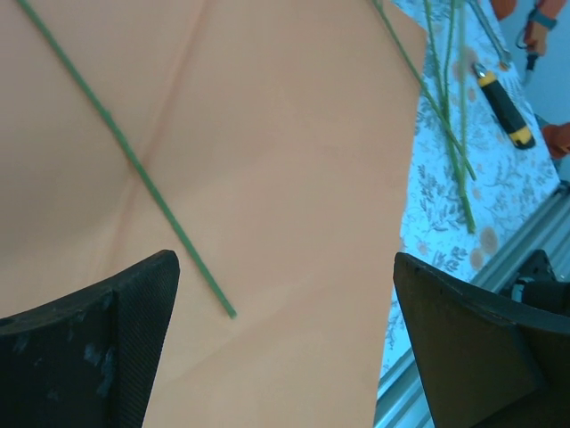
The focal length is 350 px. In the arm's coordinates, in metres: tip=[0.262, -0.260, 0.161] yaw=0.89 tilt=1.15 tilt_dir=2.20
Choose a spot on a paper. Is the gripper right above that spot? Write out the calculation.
Paper: pixel (267, 178)
Where the gripper would land: (194, 273)
Gap right in the image ~ 0.062 m
Gap up in the image ~ 0.087 m
Image right, in the arm's axes = (cos(yaw), sin(yaw)) = (cos(0.89), sin(0.89)) = (0.629, 0.777)
Image up, in the arm's axes = (-sin(yaw), cos(yaw)) = (-0.777, 0.629)
Move = gap right * image right + gap up * image up = 0.062 * (0.629, 0.777) + 0.087 * (-0.777, 0.629) = (-0.029, 0.103) m
Target = tip + move = (0.262, -0.260) + (-0.029, 0.103) = (0.233, -0.157) m
Distance to move = sqrt((-0.029)**2 + 0.103**2) = 0.107 m
Lined up (within 0.02 m)? 0.107 >= 0.02, so no
